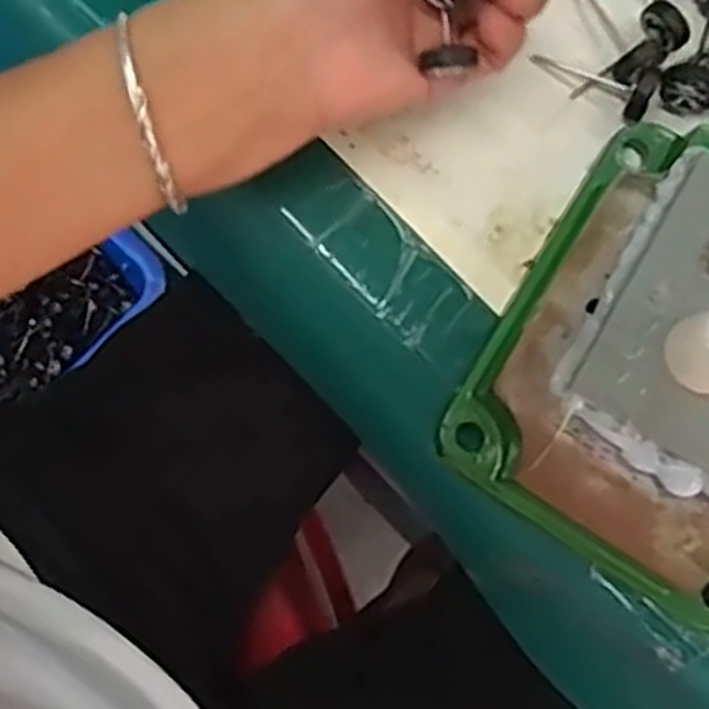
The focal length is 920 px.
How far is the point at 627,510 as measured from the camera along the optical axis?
308 millimetres

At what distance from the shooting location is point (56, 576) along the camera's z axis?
1.443ft

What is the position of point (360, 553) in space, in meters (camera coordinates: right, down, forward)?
(0.002, 0.204, 0.982)

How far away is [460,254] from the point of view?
0.346m

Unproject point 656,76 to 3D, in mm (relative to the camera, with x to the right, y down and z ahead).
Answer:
(109, -102, 342)

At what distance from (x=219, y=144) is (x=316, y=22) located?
48 mm

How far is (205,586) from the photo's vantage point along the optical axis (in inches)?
18.72

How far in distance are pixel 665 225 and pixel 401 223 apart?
9.1 centimetres

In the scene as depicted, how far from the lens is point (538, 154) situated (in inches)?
13.95

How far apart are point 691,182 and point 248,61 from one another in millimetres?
154

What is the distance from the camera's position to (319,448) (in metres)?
0.495

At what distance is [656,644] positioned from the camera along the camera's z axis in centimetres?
34.7

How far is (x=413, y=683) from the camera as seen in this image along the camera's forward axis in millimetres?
473

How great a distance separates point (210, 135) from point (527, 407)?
13.5 cm

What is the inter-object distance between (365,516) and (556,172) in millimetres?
690

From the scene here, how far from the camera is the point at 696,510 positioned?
0.312 metres

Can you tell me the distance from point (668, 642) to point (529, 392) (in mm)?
107

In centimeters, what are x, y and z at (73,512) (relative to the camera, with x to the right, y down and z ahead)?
(-14.0, 7.7, 45.2)
